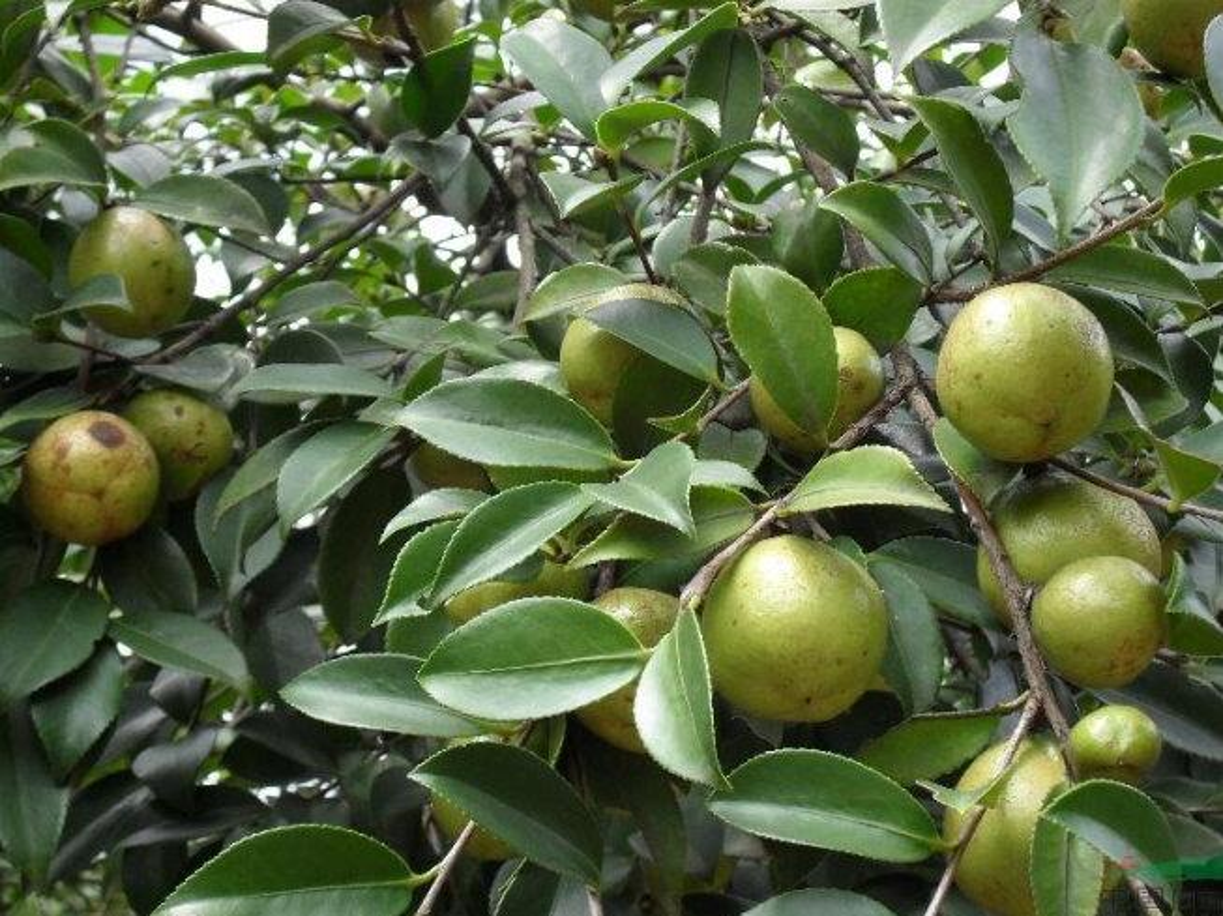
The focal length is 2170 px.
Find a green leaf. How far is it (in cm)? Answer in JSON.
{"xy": [826, 806], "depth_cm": 54.5}
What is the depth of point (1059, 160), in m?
0.61
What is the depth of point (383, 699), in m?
0.60
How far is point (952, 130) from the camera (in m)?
0.61
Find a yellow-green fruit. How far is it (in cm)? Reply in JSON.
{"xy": [795, 630], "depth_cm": 55.5}
